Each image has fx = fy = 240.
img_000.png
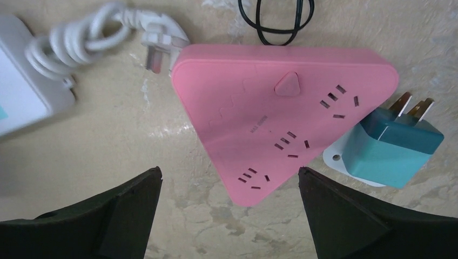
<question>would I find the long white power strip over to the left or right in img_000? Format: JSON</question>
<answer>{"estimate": "left"}</answer>
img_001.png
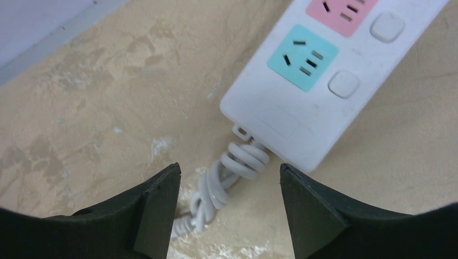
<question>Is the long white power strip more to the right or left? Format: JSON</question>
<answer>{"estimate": "right"}</answer>
